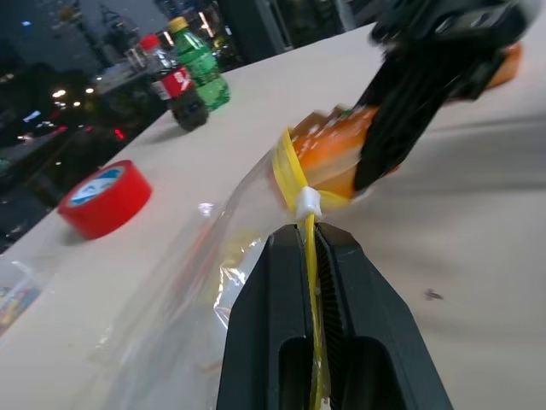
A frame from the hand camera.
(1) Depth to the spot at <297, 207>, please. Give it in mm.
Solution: 99 millimetres
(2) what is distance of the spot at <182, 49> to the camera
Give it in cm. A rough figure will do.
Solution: 56 centimetres
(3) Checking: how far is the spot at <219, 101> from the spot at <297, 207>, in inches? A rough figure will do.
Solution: 22 inches
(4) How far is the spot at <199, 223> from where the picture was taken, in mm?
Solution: 339 millimetres
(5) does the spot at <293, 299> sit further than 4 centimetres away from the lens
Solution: yes
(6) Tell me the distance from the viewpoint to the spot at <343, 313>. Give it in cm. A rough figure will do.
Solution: 6 centimetres
